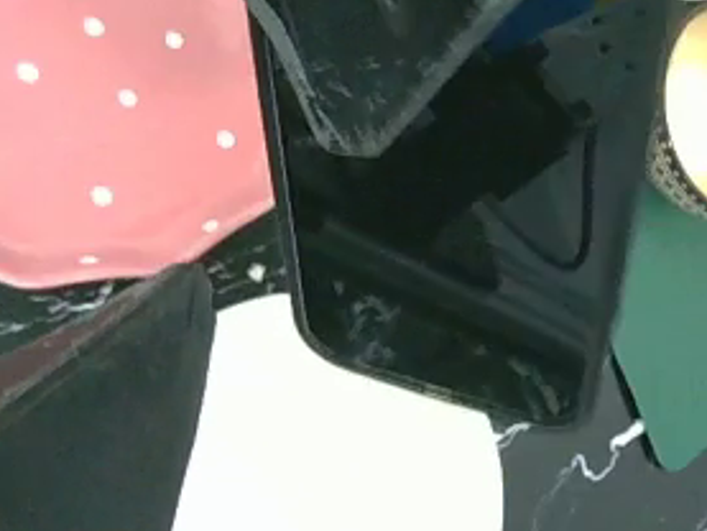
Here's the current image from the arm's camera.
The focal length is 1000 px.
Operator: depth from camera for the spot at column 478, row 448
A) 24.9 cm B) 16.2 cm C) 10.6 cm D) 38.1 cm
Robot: D) 38.1 cm
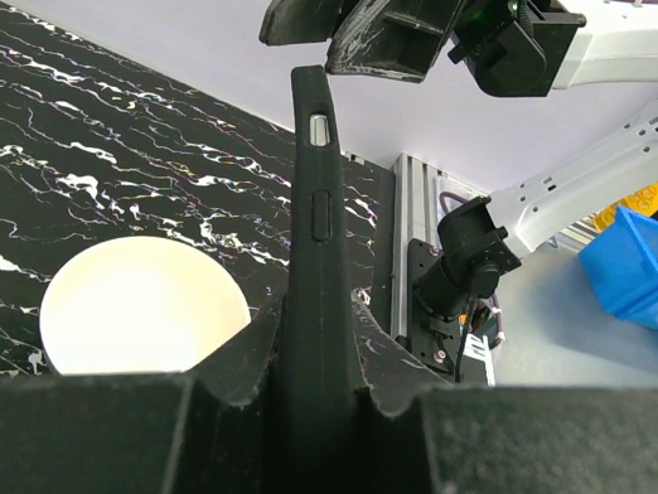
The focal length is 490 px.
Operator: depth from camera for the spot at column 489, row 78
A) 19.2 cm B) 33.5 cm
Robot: B) 33.5 cm
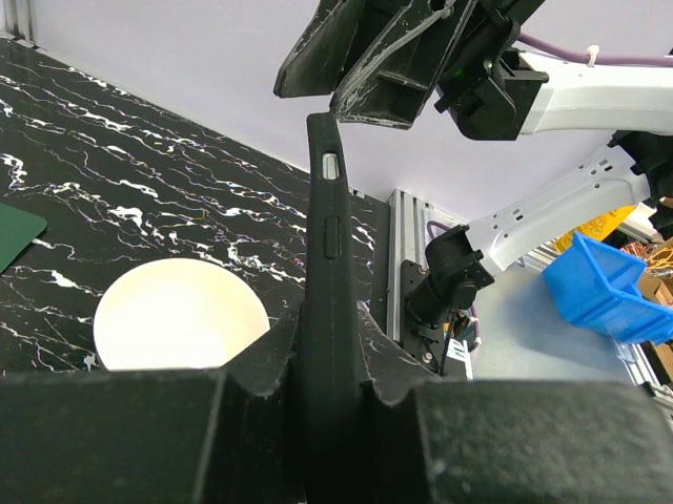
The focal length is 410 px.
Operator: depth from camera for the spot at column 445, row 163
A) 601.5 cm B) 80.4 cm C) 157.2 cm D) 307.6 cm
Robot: B) 80.4 cm
